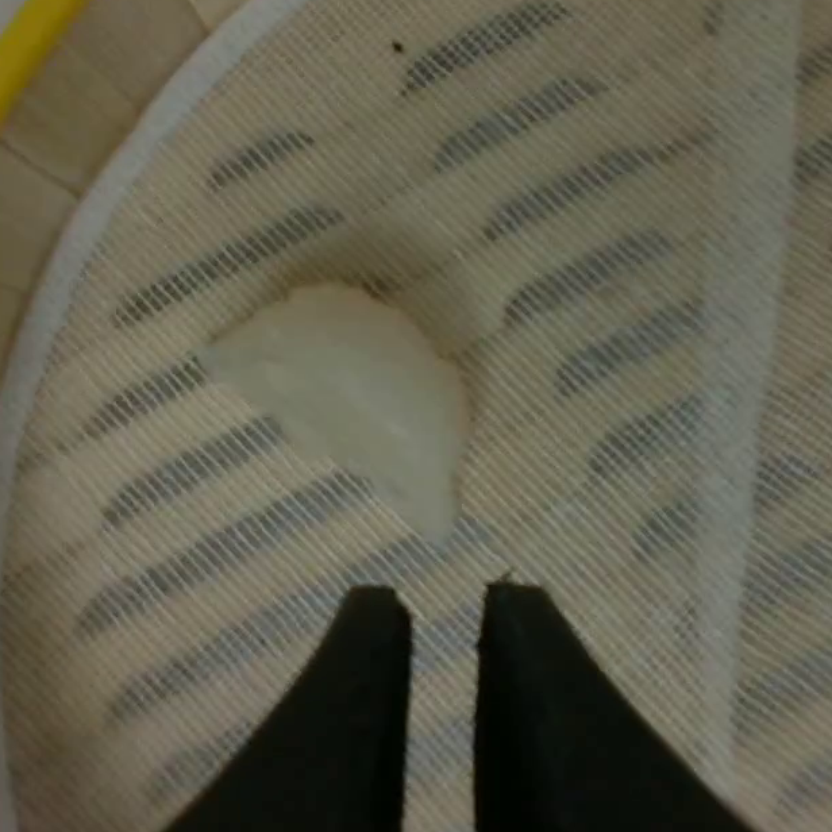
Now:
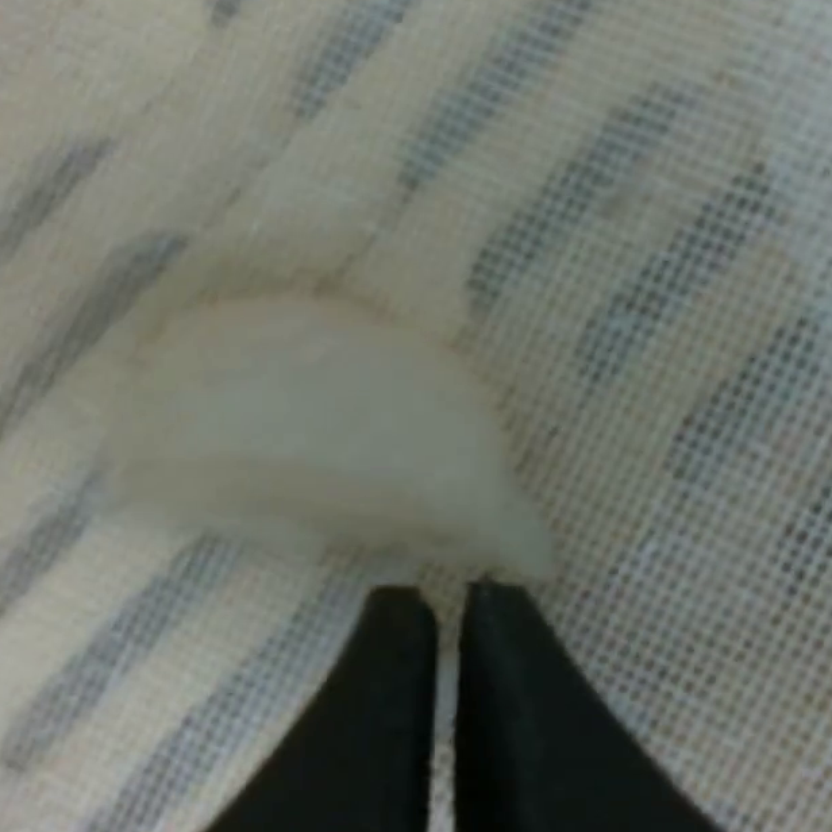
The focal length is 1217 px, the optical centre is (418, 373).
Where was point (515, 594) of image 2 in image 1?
on the gripper
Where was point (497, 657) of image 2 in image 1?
on the gripper
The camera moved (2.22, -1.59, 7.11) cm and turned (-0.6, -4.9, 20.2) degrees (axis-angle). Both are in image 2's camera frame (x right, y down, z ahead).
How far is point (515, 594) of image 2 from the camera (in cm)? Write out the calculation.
In image 1: it moves with the camera, so can't triangulate
Depth ≈ 11.2 cm
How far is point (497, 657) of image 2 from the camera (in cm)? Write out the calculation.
In image 1: it moves with the camera, so can't triangulate
Depth ≈ 9.9 cm
